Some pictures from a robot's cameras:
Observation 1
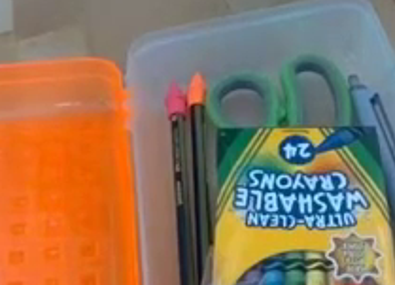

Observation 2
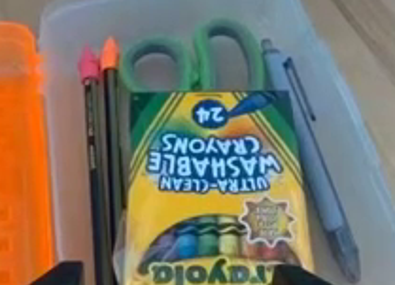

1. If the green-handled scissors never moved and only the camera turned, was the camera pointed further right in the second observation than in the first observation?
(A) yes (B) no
A
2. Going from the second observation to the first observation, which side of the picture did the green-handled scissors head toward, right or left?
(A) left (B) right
B
